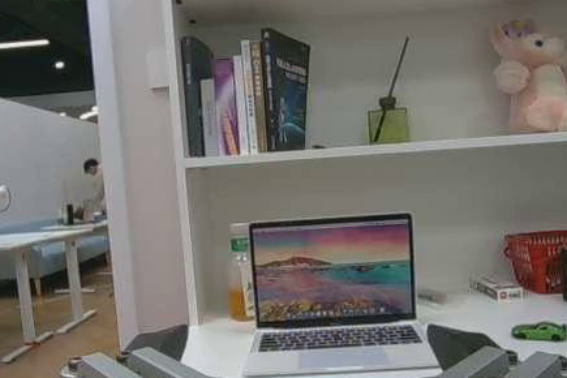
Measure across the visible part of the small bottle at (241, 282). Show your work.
Physical size ≈ 19.7 cm
Endpoints: (241, 223), (241, 319)
Apparent size = 319 - 223 = 96 px
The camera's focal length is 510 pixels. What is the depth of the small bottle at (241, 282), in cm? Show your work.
Distance = focal length * physical size / apparent size = 510 * 19.7 / 96 = 104.7 cm
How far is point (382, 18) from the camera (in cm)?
119.1
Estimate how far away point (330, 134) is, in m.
1.219
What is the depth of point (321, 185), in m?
1.232
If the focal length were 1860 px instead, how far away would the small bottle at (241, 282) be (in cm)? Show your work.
Distance = focal length * physical size / apparent size = 1860 * 19.7 / 96 = 381.7 cm
